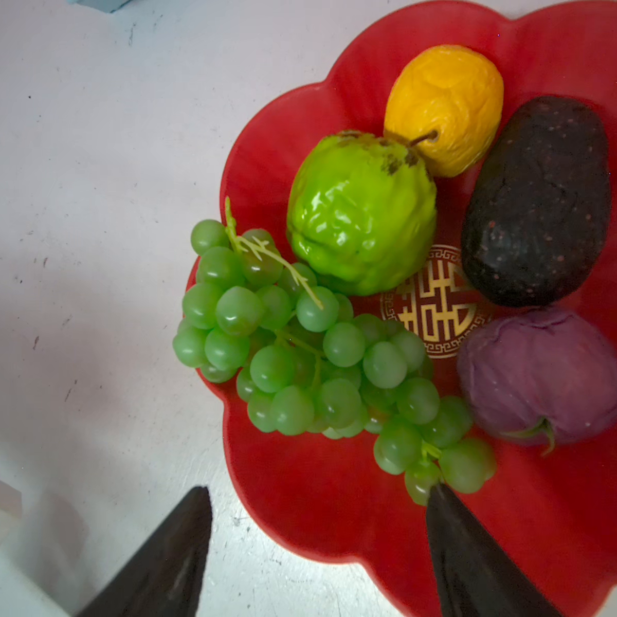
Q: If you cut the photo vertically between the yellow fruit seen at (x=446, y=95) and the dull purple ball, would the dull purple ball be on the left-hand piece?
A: no
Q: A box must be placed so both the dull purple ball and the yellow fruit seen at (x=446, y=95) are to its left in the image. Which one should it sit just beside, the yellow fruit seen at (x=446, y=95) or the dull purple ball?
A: the dull purple ball
